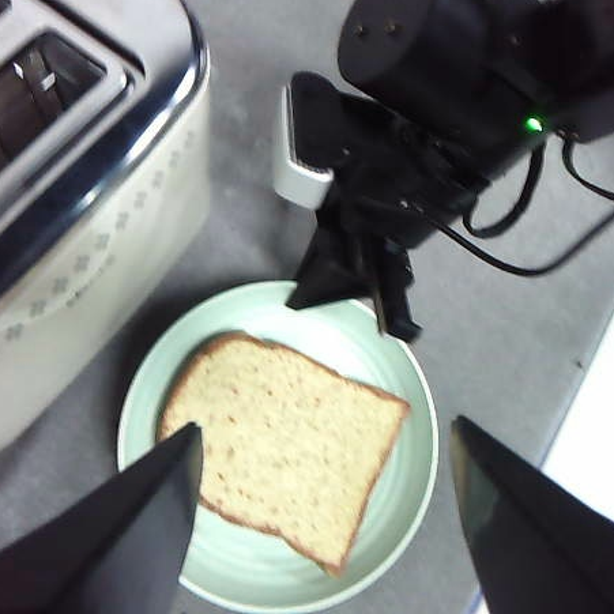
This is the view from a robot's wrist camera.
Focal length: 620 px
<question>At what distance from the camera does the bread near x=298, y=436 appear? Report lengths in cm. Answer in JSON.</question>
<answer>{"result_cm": 39.2}</answer>
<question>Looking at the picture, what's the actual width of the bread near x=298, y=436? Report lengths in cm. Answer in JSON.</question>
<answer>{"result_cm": 13.9}</answer>
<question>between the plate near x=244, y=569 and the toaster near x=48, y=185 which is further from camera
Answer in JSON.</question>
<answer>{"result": "plate"}</answer>
